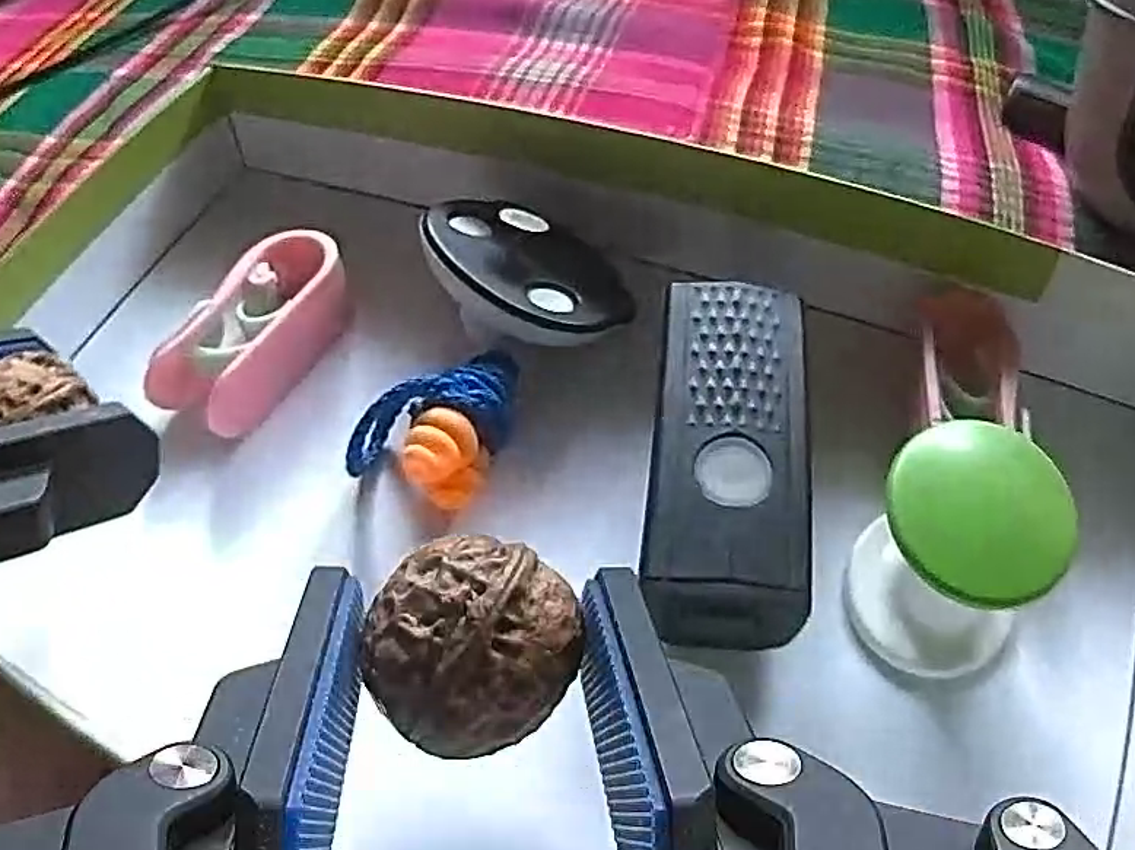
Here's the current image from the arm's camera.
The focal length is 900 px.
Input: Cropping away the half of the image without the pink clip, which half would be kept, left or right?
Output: left
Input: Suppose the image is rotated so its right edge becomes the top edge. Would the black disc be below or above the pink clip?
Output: above
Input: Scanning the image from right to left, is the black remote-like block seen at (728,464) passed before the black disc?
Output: yes
